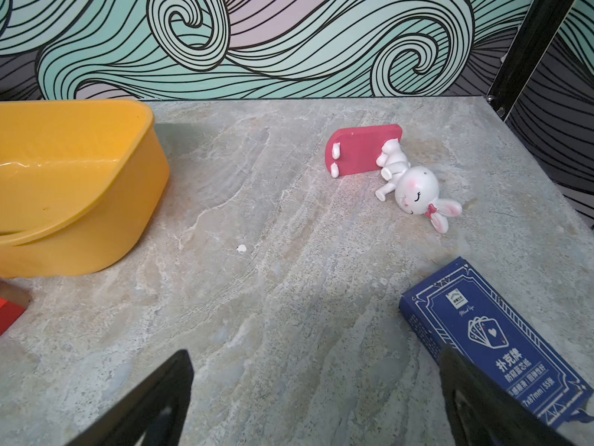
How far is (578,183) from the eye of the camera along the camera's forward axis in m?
0.272

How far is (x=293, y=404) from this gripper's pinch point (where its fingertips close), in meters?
0.080

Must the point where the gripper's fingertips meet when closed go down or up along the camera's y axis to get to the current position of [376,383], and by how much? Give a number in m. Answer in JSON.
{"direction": "down", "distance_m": 0.046}

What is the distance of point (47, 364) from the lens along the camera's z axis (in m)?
0.174

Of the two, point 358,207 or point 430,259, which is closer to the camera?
point 430,259

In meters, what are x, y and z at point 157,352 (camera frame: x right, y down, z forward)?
(-0.094, 0.081, 0.176)

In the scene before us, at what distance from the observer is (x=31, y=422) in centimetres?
15.6

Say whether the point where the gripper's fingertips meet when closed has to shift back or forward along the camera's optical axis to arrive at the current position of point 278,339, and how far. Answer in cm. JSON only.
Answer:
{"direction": "forward", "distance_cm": 8.1}

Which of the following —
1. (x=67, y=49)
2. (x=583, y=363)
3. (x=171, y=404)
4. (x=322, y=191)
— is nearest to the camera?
(x=171, y=404)

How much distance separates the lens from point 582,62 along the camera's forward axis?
0.918ft

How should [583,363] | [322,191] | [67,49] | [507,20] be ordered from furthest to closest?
[67,49] → [507,20] → [322,191] → [583,363]

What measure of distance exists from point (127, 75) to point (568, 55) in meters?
0.637

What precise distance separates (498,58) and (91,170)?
0.573 metres

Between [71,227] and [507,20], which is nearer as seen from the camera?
[71,227]

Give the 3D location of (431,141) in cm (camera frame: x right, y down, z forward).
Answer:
(17.4, -9.8, 31.4)

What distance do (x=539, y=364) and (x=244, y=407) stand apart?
17.9cm

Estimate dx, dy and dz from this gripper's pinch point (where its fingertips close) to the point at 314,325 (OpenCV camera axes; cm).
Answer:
(0.7, 1.9, 8.6)

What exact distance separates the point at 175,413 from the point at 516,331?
7.71 inches

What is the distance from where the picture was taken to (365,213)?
0.242 meters

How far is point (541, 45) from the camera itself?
0.334 m

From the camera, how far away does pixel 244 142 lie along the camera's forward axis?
320 mm

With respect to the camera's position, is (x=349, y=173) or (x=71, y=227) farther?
(x=349, y=173)

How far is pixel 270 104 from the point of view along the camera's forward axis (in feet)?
1.253

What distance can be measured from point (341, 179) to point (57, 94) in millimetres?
519

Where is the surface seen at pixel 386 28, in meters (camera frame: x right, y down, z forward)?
(0.130, -0.263, 0.354)

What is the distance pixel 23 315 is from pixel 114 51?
383 millimetres

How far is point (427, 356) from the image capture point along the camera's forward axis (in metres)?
0.166
